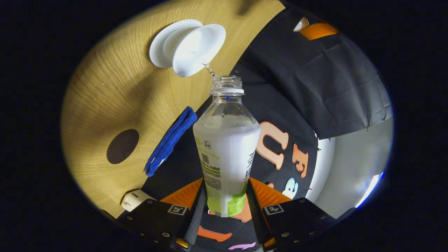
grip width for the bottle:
5.2 cm
